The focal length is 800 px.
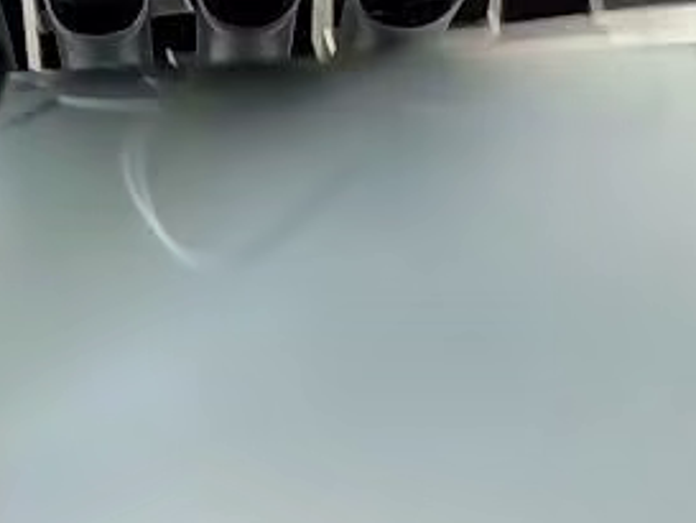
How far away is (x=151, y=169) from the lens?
0.321 ft

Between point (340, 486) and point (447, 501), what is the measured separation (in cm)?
1.3

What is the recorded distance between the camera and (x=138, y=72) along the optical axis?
10.9 centimetres

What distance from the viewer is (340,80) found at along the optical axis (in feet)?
0.367

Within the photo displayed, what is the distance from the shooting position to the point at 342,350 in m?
0.097

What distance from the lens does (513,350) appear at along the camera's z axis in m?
0.102

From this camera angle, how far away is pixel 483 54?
0.118 m

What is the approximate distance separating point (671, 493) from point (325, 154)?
5.9cm

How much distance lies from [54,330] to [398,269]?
4.2cm

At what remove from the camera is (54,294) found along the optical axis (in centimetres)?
9.0

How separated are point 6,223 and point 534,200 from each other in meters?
0.065

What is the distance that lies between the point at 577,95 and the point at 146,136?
0.056 meters

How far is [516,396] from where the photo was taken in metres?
0.102

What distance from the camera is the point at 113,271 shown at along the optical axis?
0.092 meters

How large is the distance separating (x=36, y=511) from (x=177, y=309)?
0.097ft

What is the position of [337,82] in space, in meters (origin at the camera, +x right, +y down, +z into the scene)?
(-0.002, -0.024, 0.111)

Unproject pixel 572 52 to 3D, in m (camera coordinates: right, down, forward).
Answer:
(0.029, -0.028, 0.119)

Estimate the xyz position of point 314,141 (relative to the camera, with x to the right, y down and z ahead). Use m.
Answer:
(-0.004, -0.015, 0.104)
